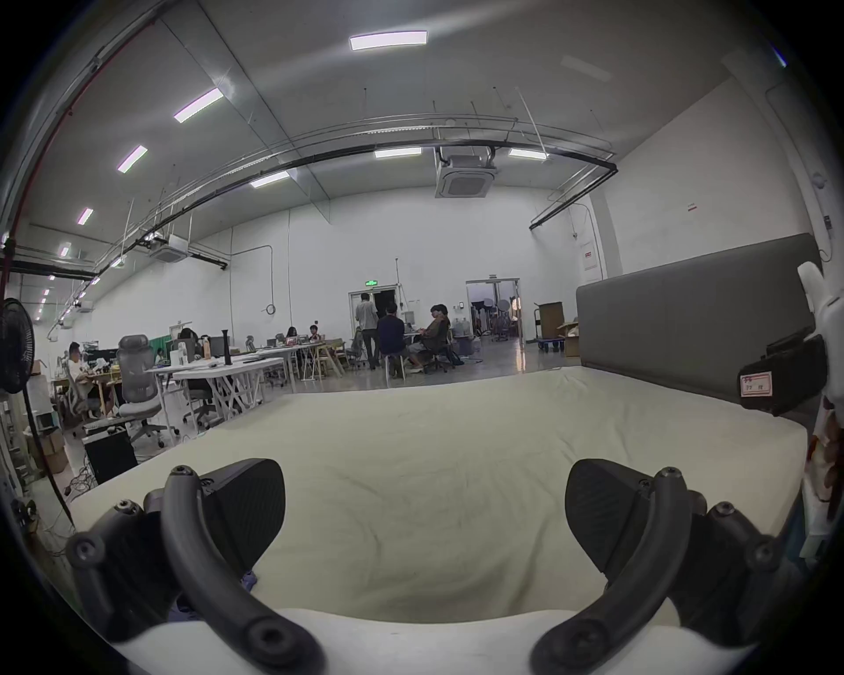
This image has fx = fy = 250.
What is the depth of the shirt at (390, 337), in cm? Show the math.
Real size ≈ 66.1 cm
Endpoints: (390, 314), (391, 353)
Apparent size = √((391 − 390)² + (353 − 314)²) = 39 px
Depth = focal length × real size ÷ apparent size = 250 × 66.1 ÷ 39 = 423.7 cm
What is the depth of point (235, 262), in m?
6.808
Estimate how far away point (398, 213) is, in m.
6.979
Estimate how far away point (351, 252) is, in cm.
698.2
